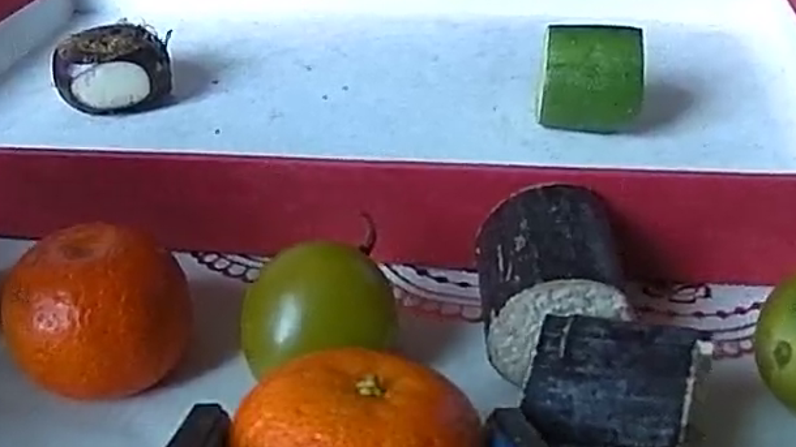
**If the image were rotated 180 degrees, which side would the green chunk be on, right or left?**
left

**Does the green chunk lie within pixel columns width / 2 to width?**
yes

